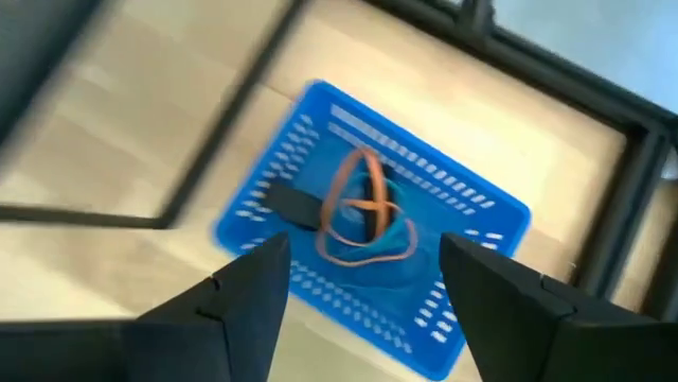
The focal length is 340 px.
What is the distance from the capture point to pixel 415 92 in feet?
0.88

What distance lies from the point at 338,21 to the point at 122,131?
0.18m

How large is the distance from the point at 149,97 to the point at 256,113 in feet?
0.27

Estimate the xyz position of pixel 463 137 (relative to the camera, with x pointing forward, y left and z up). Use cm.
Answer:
(26.4, -9.7, 4.0)

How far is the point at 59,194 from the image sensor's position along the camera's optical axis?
0.25m

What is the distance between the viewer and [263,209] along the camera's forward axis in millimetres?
229

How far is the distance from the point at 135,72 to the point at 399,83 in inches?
8.00

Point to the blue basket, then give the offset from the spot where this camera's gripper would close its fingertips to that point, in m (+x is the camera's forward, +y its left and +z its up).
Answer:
(371, 265), offset (0.132, -0.013, -0.035)

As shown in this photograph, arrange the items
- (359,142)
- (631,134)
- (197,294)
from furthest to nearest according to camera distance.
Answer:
(631,134) > (359,142) > (197,294)

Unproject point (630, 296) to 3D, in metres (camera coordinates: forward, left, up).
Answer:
(0.248, -0.214, -0.078)

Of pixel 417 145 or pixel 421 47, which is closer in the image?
pixel 417 145

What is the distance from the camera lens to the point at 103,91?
25.7 cm

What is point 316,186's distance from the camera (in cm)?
25.1

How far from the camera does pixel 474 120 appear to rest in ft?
0.87

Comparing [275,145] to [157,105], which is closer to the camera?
[275,145]

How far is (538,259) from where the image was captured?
9.97 inches

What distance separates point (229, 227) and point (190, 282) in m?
0.07

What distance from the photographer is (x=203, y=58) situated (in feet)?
0.86
